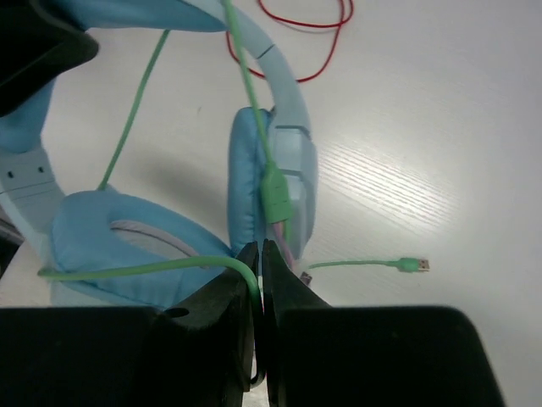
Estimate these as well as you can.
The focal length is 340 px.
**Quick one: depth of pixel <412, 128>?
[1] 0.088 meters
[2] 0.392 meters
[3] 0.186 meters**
2

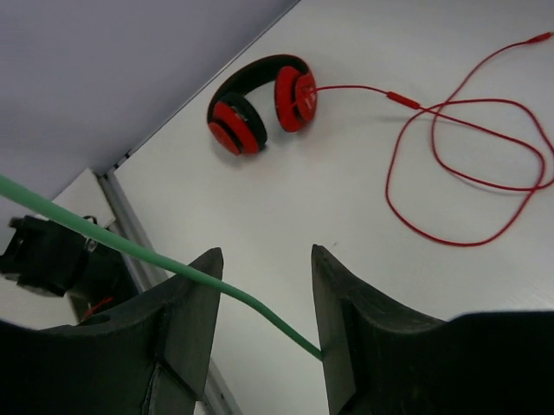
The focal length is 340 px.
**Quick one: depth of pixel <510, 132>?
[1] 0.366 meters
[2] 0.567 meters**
1

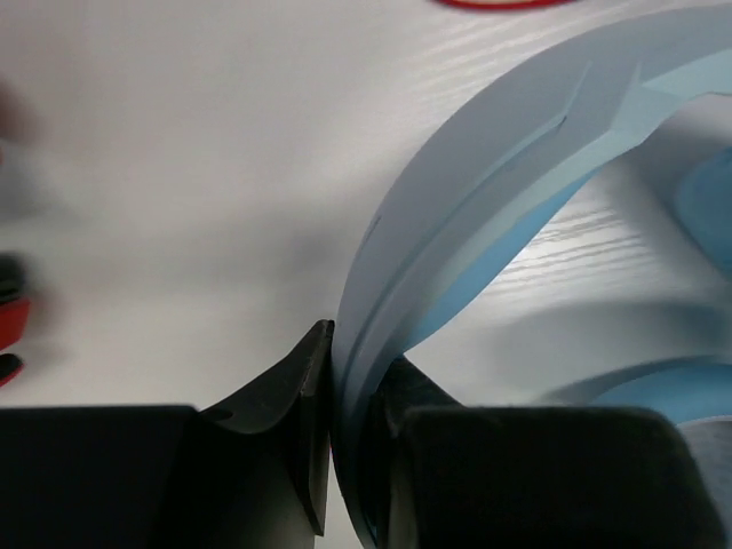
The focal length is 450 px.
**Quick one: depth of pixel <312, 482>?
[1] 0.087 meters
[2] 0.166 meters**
1

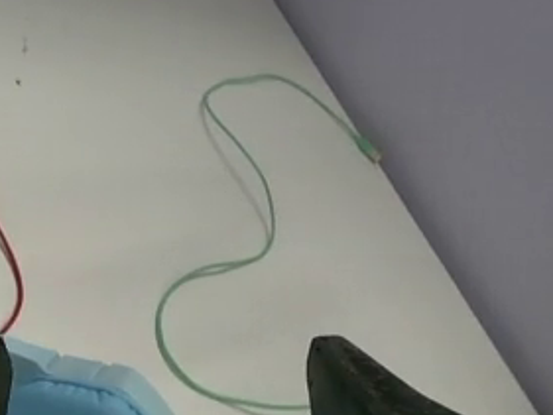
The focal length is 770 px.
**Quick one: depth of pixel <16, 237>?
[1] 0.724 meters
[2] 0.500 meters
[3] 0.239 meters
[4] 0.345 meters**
2

